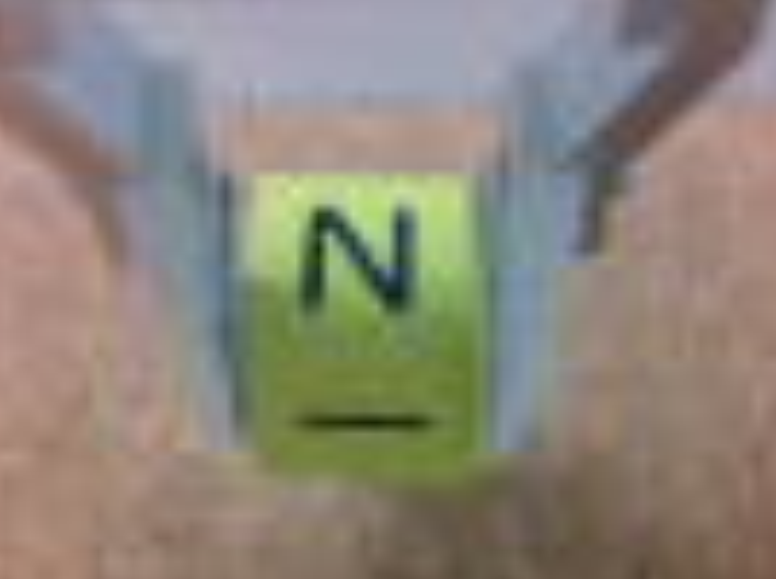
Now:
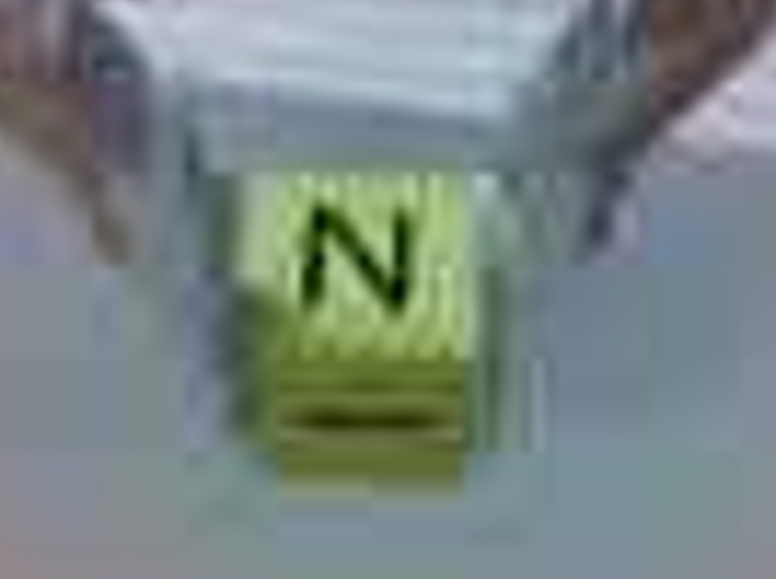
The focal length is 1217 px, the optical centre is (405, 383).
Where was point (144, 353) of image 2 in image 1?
out of view
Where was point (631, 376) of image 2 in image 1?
out of view
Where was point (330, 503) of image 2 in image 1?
out of view
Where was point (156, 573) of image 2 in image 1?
out of view
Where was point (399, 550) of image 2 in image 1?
out of view
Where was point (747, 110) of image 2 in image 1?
out of view
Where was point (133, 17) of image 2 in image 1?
out of view
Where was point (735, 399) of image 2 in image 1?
out of view
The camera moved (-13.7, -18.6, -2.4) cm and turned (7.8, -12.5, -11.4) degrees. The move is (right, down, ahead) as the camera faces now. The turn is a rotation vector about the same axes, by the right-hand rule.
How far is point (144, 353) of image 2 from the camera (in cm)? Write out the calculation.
Same point in image 1: out of view, so can't triangulate
Depth ≈ 34.4 cm
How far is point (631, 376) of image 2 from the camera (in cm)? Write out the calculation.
Same point in image 1: out of view, so can't triangulate
Depth ≈ 29.2 cm
